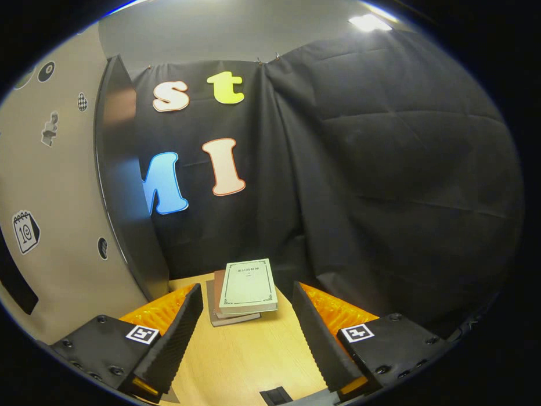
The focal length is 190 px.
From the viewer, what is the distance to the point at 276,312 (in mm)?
508

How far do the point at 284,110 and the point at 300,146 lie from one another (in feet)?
0.756

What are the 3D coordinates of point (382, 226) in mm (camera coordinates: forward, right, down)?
(579, 408, 89)

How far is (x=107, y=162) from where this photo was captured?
9.71 inches

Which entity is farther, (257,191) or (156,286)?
(257,191)

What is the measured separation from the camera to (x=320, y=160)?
725 mm

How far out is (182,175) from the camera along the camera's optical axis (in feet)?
2.405

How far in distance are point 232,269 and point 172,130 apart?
73.0cm

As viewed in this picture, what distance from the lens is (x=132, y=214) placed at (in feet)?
1.232

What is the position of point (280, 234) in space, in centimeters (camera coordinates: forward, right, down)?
(87.8, 5.1, 17.0)

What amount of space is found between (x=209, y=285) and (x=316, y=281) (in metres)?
0.517

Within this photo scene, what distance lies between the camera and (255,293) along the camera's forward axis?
484 millimetres

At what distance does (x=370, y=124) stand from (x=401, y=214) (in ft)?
1.180

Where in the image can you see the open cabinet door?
(65, 228)

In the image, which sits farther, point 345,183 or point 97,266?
point 345,183

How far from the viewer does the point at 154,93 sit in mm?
633

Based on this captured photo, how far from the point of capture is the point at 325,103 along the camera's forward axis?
628 millimetres

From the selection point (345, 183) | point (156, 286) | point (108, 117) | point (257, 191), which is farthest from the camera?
point (257, 191)
